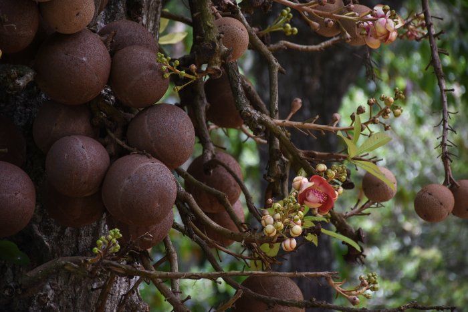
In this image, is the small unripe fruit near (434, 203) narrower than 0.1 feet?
nope

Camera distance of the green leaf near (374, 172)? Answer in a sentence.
The range from the camera to the green leaf near (374, 172) is 8 feet.

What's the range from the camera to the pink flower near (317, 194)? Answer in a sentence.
The pink flower near (317, 194) appears at a camera distance of 7 feet.

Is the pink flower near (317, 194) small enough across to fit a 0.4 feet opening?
yep

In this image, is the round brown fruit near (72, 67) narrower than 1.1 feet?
yep

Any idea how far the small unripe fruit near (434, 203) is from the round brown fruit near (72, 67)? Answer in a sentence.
The estimated distance from the round brown fruit near (72, 67) to the small unripe fruit near (434, 203) is 3 feet.

